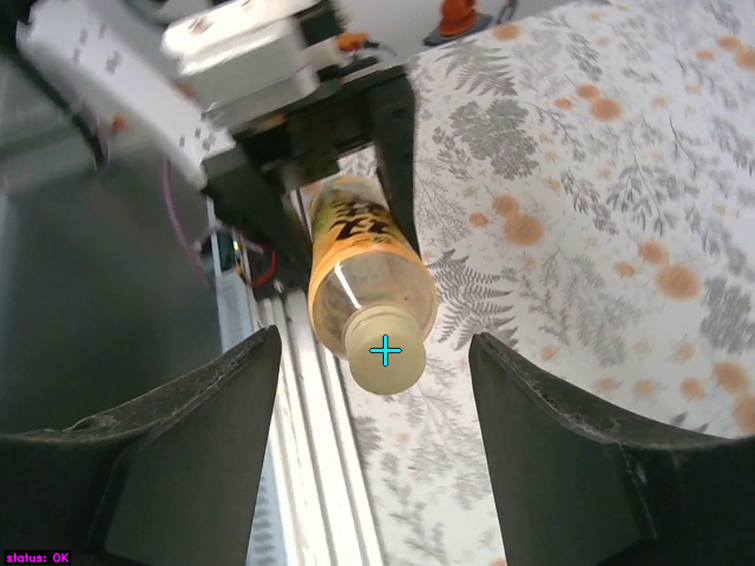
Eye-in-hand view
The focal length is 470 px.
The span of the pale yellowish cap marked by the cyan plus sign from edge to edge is 1.1 inches.
